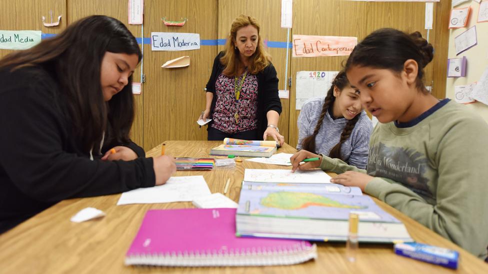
Camera-to-colored marker set at x=194, y=163 range in feet? Format: JSON
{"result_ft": 4.8}
Check which of the pink spiral notebook at x=207, y=241 and the spot at x=142, y=2 is farther from the camera. Format: JSON
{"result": "spot at x=142, y=2"}
The handwritten paper on wall at x=322, y=45: less than 20 ft from camera? Format: JSON
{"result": true}
From where this photo was taken, how far away is the spot at x=36, y=84 in feet? Format: JSON
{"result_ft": 3.4}
Find which of the spot at x=67, y=106 and the spot at x=465, y=4 lies farther from the camera. Format: JSON
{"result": "spot at x=465, y=4"}
